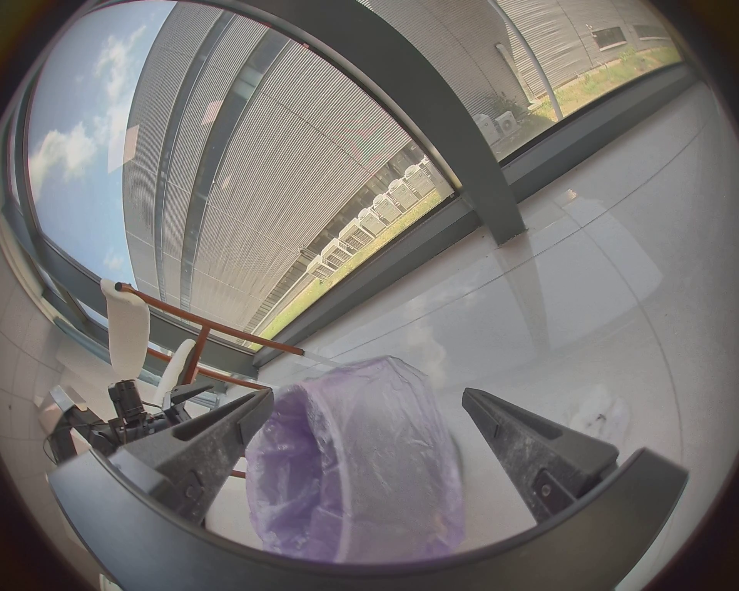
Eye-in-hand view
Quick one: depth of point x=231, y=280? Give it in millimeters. 677
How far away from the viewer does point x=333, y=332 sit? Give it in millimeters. 658
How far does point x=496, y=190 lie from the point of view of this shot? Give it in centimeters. 24.7
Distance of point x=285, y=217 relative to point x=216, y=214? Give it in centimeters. 21.3
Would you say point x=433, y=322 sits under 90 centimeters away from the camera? yes
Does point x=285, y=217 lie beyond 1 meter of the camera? no
